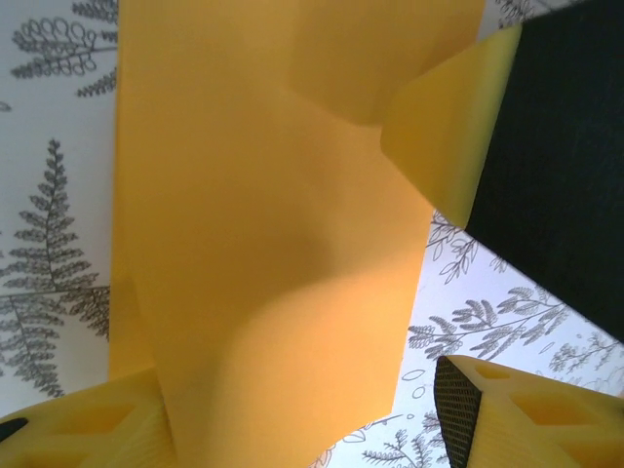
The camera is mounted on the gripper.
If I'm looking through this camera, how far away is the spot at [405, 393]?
around 6.0 in
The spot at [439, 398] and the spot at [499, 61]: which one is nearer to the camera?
the spot at [499, 61]
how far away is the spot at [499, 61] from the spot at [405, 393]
around 5.1 in
